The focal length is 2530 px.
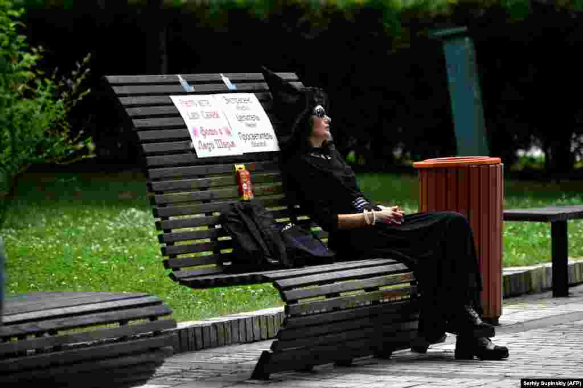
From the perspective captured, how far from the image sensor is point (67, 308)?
1099 centimetres

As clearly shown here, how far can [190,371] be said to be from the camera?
1387 centimetres

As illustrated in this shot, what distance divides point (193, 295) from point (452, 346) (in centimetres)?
383

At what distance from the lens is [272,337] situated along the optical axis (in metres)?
16.2

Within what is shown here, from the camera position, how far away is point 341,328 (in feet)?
44.1

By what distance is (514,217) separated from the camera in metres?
19.0

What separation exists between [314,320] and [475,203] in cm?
314

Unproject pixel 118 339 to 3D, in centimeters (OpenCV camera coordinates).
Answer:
(-77, 65, 1129)

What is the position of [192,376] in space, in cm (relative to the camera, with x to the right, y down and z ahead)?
(-53, 98, 1350)

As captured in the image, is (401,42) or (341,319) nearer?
(341,319)

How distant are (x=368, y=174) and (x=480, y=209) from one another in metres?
27.8

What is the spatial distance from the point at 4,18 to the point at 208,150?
9207mm

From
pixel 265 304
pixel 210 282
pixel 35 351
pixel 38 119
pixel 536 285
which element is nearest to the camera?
pixel 35 351

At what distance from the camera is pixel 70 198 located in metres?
34.7

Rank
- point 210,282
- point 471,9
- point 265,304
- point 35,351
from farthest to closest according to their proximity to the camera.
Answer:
point 471,9 > point 265,304 > point 210,282 > point 35,351

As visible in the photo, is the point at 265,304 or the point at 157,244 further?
the point at 157,244

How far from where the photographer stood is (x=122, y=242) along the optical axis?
24.8m

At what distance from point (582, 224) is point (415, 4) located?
1507 cm

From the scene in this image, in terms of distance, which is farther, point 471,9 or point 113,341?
point 471,9

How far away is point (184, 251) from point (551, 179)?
28822 millimetres

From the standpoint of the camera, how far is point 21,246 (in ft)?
78.5

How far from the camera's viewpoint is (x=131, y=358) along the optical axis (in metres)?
11.3

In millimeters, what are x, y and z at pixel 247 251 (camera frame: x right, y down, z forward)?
(-240, 316, 13977)
